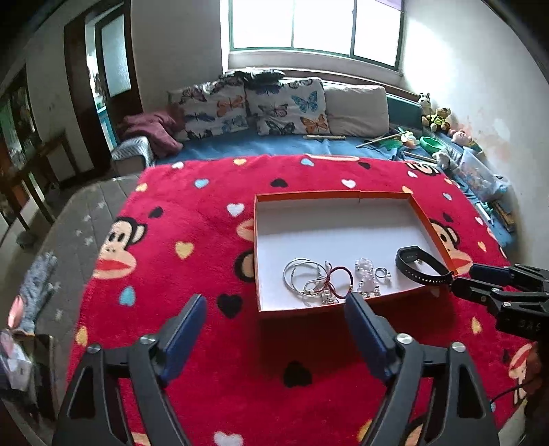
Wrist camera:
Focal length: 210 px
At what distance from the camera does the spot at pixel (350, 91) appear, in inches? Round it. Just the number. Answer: 51
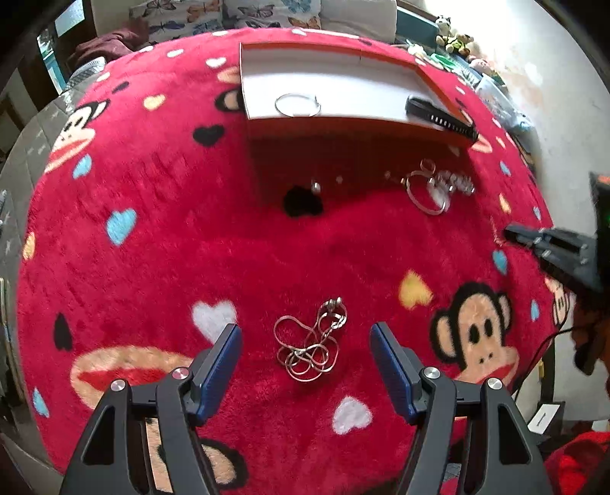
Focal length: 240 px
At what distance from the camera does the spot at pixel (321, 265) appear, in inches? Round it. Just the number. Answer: 6
